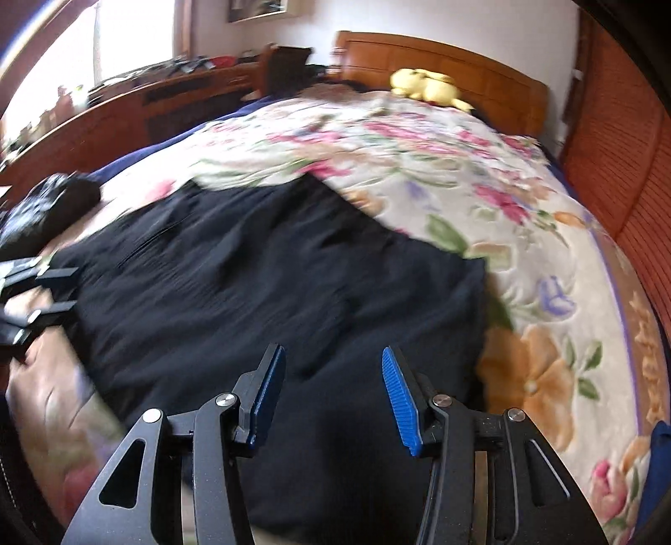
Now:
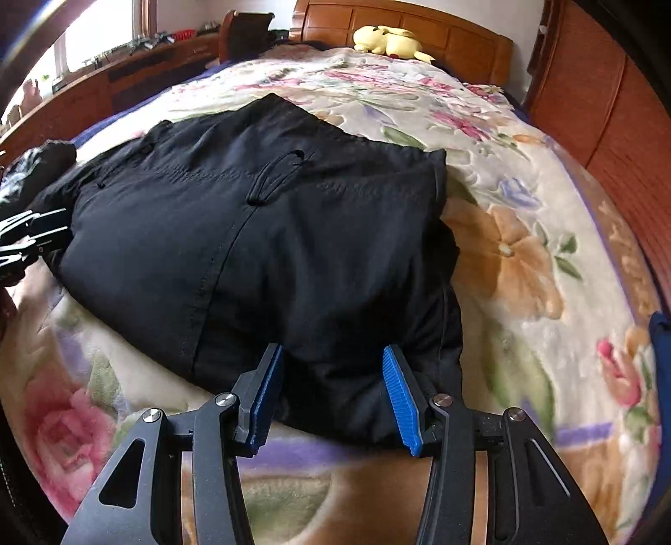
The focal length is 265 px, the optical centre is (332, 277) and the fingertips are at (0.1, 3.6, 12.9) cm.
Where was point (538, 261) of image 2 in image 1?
[560, 391]
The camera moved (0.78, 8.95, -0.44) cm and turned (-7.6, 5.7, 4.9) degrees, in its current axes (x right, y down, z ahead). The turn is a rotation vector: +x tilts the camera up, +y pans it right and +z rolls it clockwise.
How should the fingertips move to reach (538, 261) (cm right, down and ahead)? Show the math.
In image 1: (560, 391)
Lens distortion: too large to triangulate
Depth by eye ≈ 20.8 cm
Right of the camera ≈ 20.9 cm
Down from the camera ≈ -1.6 cm
From the fingertips = (right, down, depth) − fingertips = (20.9, -1.6, 20.8) − (0.1, 3.6, 12.9) = (20.8, -5.2, 7.9) cm
Between the fingers? no
